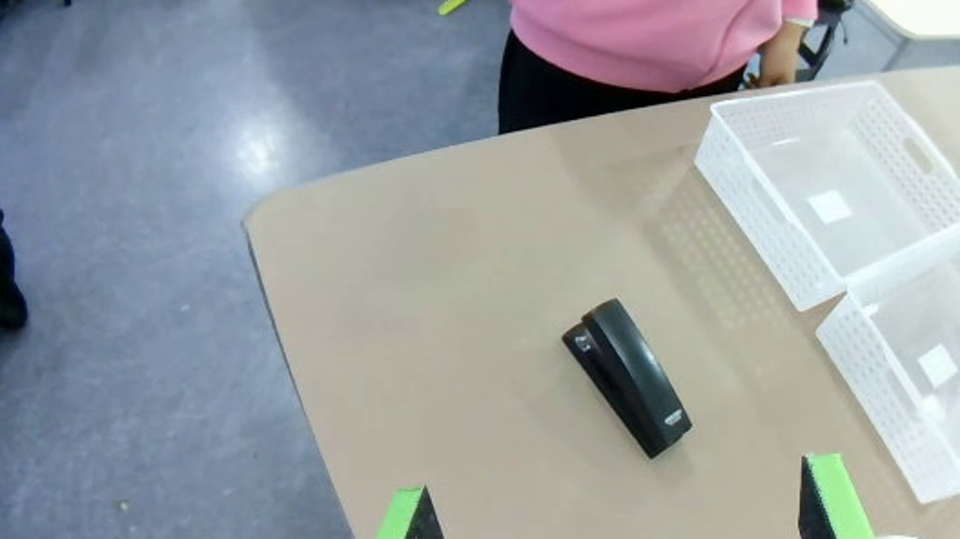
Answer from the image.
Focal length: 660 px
Question: Which is the far one, the narrower basket @ (745, 219) or the black stapler?
Answer: narrower basket

Question: How distant is the black stapler @ (625, 377) from the larger basket @ (877, 401)? In mm, please.
Answer: 245

Question: Can u tell how long the black stapler is
In mm, please.
Answer: 114

